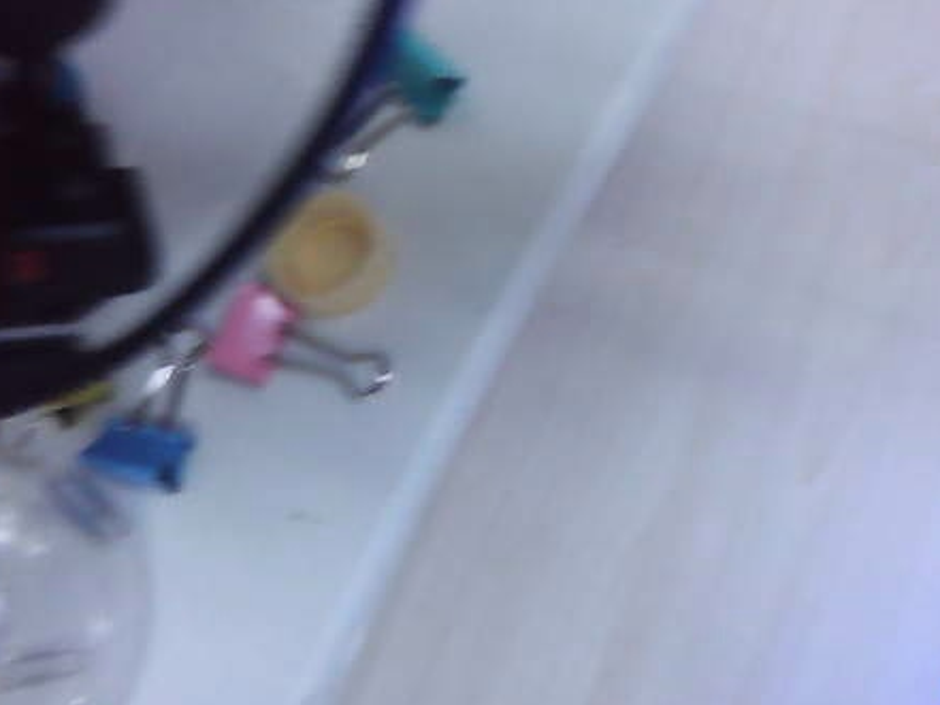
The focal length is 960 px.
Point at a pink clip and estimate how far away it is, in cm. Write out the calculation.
Position in the image: (254, 329)
Edges: (233, 378), (272, 293)
Apparent size = √((272 - 233)² + (378 - 293)²) = 94 px
Real size ≈ 2.6 cm
Depth = focal length · real size / apparent size = 960 · 2.6 / 94 = 26.6 cm
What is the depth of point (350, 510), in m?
0.258
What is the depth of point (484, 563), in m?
0.306
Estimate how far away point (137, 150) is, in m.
0.303
